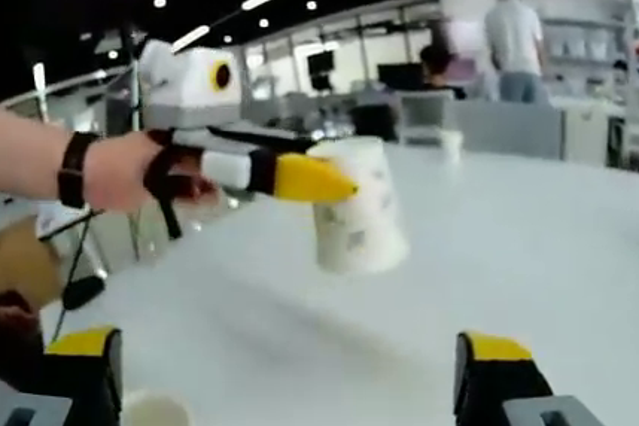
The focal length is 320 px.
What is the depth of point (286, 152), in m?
0.265
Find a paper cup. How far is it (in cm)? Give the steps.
Location: (361, 239)
Opposite edges: (315, 209), (396, 202)
Size in the image = sqrt((396 - 315)^2 + (209 - 202)^2) = 81 px
Real size ≈ 5.6 cm
Distance from the camera = focal length * real size / size in the image = 320 * 5.6 / 81 = 22.1 cm
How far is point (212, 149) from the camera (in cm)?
20.4
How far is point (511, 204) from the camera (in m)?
0.527
